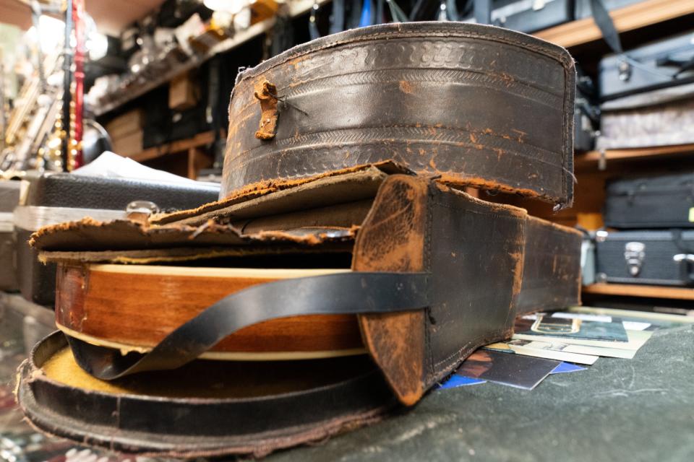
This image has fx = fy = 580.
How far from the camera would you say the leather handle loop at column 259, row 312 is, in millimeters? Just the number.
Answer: 325
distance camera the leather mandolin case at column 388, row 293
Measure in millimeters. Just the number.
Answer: 357
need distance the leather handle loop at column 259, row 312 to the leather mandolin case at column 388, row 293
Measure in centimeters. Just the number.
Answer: 8.1
